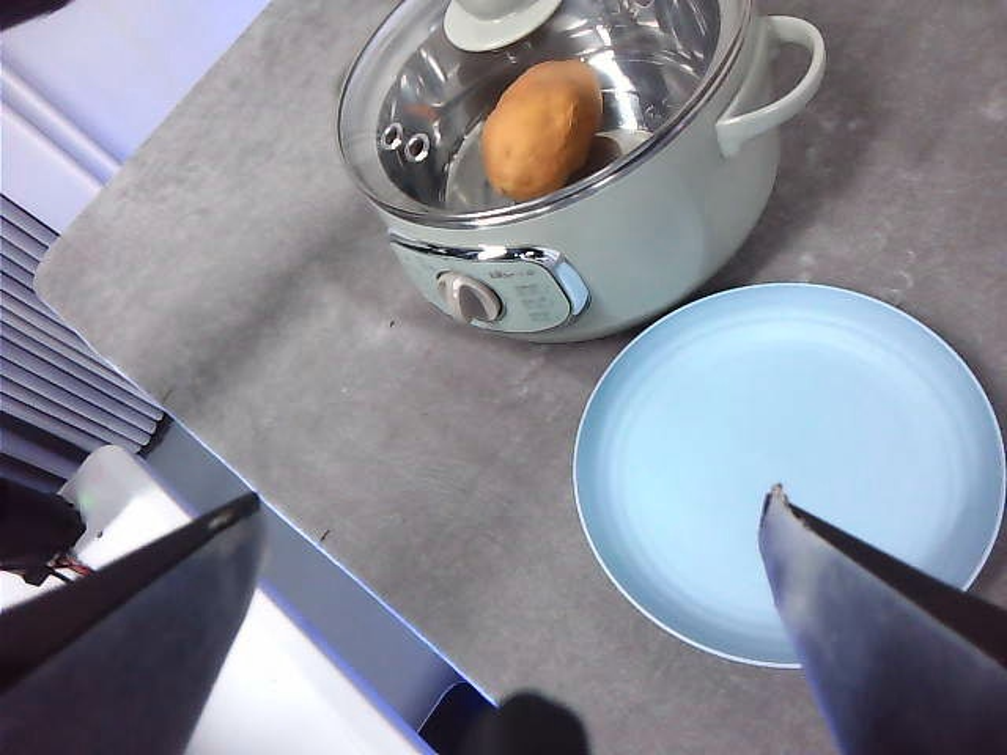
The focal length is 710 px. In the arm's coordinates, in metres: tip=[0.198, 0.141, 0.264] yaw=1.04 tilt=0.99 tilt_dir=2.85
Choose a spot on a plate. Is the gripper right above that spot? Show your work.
Plate: at (785, 458)
Spot straight below the gripper: (689, 711)
Error right in the image ≈ 0.066 m
Error up in the image ≈ 0.115 m
Image right, in the arm's axes = (cos(yaw), sin(yaw)) = (cos(1.04), sin(1.04)) = (0.506, 0.862)
Image up, in the arm's axes = (-sin(yaw), cos(yaw)) = (-0.862, 0.506)
Move = error right × image right + error up × image up = 0.066 × (0.506, 0.862) + 0.115 × (-0.862, 0.506) = (-0.066, 0.115) m
Goal = tip + move = (0.198, 0.141) + (-0.066, 0.115) = (0.132, 0.256) m
Distance to move = √((-0.066)² + 0.115²) = 0.133 m
Lined up (within 0.02 m)? 0.133 ≥ 0.02, so no
